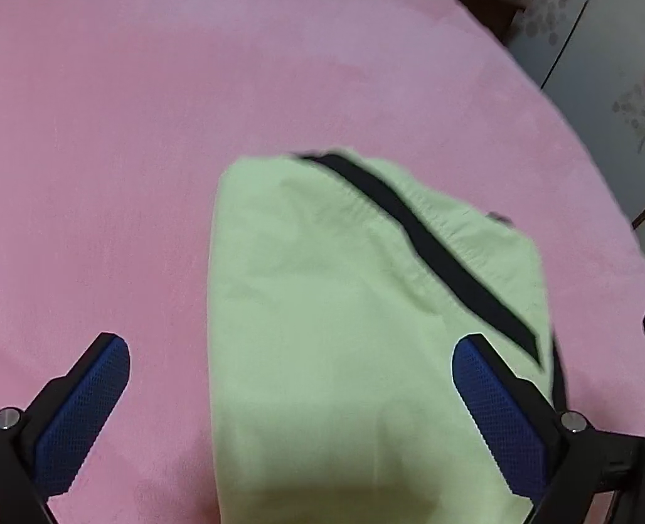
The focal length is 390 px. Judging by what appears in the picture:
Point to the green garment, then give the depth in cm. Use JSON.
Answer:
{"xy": [351, 368], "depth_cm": 25.0}

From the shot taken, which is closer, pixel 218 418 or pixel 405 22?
pixel 218 418

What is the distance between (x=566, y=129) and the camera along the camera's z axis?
0.58m

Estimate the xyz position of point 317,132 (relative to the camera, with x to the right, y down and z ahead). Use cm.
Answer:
(-0.4, -15.0, 43.4)

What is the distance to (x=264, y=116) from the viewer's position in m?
0.43

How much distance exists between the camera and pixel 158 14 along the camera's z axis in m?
0.53

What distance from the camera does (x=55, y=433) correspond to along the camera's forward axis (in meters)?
0.06

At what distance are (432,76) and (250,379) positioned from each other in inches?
21.45

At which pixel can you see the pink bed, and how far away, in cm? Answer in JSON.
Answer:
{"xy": [38, 179], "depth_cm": 32.4}

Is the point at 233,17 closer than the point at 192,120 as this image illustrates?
No

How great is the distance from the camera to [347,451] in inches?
8.80

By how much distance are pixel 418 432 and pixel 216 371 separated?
13.9 cm

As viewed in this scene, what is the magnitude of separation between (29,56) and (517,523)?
0.83 meters

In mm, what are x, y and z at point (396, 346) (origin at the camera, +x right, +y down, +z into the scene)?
(52, 59, 263)

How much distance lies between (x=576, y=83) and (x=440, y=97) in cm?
102.6

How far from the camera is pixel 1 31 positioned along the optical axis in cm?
44.7

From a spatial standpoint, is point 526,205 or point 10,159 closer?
point 10,159

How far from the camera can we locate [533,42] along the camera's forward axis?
1.26 metres

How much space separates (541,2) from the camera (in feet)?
3.78
